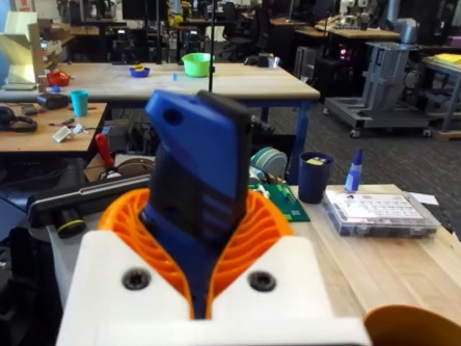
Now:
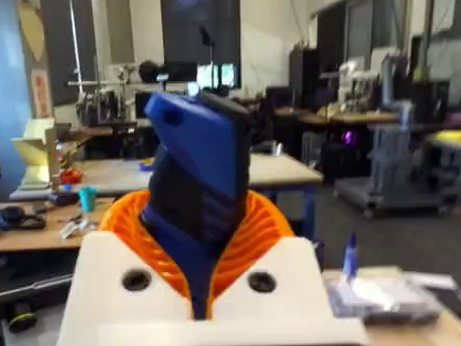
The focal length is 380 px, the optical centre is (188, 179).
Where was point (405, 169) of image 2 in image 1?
[397, 90]
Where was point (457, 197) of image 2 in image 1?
[443, 121]
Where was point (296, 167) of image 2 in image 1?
[291, 82]
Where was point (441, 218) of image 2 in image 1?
[425, 140]
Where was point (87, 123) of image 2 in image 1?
[69, 20]
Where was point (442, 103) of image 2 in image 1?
[446, 23]
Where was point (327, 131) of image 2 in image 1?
[324, 45]
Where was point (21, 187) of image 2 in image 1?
[5, 87]
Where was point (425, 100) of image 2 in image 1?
[429, 19]
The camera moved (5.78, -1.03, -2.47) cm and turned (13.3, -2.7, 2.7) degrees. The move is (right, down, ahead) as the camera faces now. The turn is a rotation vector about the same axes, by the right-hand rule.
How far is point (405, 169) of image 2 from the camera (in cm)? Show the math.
Same point in image 1: (397, 90)
Lens distortion: small
Without the rotation = (397, 90) rotated by (-13.3, 2.7, -2.7) degrees = (412, 169)
Disparity in x = 412 − 405 = 7 px, too small to triangulate
Depth by eye ≈ 386.4 cm
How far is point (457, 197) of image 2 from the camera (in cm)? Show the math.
Same point in image 1: (443, 121)
Lens distortion: small
Without the rotation = (443, 121) rotated by (-13.3, 2.7, -2.7) degrees = (465, 197)
Disparity in x = 465 − 457 = 8 px, too small to triangulate
Depth by eye ≈ 363.0 cm
